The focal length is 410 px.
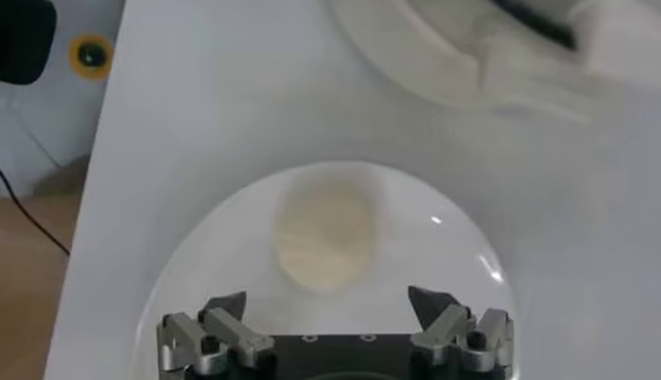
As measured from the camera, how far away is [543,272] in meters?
0.390

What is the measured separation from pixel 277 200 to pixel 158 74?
0.437 feet

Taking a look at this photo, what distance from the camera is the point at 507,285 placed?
34.7cm

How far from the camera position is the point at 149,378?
0.271 metres

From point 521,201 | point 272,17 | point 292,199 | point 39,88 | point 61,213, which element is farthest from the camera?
point 61,213

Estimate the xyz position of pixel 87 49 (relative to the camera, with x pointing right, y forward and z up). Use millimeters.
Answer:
(-456, 741, 264)

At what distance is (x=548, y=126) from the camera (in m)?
0.405

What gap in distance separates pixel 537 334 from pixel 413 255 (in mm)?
155

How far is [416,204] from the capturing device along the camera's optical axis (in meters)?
0.335

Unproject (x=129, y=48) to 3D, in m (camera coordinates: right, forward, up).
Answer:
(-0.152, 0.300, 0.107)

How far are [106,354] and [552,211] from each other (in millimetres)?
407

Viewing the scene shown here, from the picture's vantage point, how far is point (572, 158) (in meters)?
0.410

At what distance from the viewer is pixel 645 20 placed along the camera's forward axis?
0.172 m

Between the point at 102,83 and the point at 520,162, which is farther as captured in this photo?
the point at 102,83

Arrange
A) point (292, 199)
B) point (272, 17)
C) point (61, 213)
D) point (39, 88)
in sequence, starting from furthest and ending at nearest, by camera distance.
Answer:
point (61, 213), point (39, 88), point (272, 17), point (292, 199)

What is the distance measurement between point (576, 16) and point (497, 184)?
0.703 ft

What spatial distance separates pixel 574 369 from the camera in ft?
1.290

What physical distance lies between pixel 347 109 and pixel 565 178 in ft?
0.759

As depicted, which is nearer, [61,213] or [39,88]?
[39,88]

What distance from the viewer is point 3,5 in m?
0.681

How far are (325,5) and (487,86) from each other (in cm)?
17.9

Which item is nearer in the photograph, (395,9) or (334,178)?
(395,9)

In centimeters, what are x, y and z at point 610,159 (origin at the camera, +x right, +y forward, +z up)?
(28.4, 42.3, 3.0)
